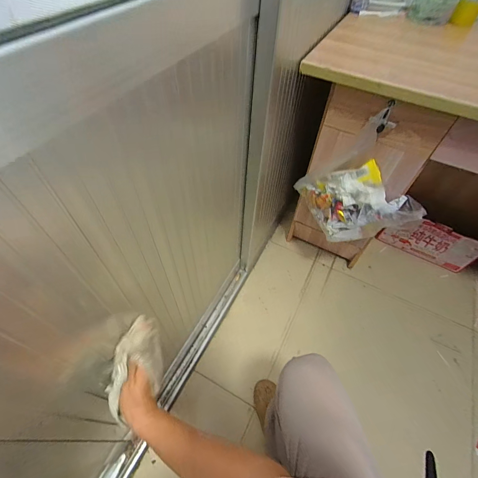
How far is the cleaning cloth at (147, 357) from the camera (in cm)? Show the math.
Endpoints: (149, 317), (123, 425)
Physical span ≈ 19.3 cm
Span in pixels = √((149 - 123)² + (425 - 317)²) = 111 px
Focal length ≈ 270 px
Depth = focal length · physical span / span in pixels = 270 · 19.3 / 111 = 46.9 cm
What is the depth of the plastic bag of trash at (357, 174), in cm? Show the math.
Endpoints: (393, 102), (330, 241)
Physical span ≈ 42.5 cm
Span in pixels = √((393 - 330)² + (241 - 102)²) = 153 px
Depth = focal length · physical span / span in pixels = 270 · 42.5 / 153 = 75.0 cm
